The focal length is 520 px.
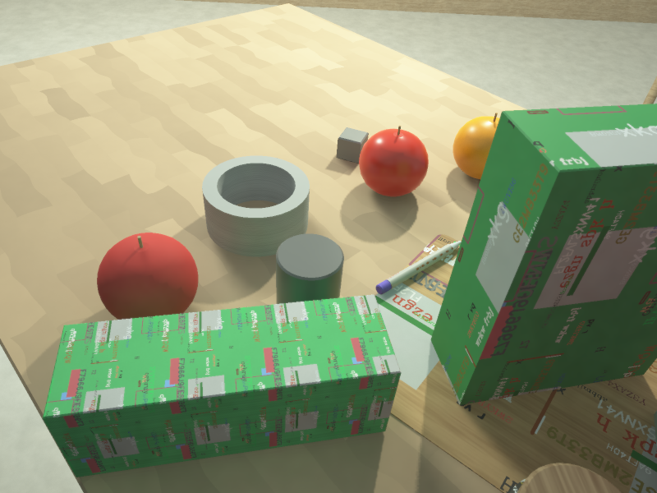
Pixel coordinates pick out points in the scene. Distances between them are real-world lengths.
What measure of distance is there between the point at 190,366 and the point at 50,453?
90.2 centimetres

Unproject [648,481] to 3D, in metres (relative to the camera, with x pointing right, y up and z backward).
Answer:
(0.221, -0.162, -0.361)

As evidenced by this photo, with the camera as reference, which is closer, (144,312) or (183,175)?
(144,312)

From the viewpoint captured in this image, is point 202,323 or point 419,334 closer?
point 202,323

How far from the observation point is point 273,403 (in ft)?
1.059

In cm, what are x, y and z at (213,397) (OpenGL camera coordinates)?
(-6.7, -8.8, -30.6)

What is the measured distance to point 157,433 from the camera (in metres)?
0.321

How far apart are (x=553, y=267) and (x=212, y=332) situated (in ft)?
0.701

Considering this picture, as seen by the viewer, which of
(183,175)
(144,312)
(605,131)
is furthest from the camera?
(183,175)

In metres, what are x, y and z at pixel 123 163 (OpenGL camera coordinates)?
(-0.237, 0.097, -0.606)

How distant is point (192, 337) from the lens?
1.101 feet

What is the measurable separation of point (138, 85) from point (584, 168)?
66.6 centimetres

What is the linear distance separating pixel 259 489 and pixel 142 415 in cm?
9.5

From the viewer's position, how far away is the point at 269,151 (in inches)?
25.38

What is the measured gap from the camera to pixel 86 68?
0.783 metres

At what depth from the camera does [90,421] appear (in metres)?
0.299

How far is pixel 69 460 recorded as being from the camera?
0.322 m

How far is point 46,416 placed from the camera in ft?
0.949

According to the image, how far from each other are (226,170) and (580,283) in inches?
13.47

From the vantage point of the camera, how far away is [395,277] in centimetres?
47.9

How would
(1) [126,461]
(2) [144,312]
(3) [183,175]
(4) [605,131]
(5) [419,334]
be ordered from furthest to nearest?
(3) [183,175], (5) [419,334], (2) [144,312], (1) [126,461], (4) [605,131]

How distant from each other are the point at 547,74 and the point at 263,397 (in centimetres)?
268.1
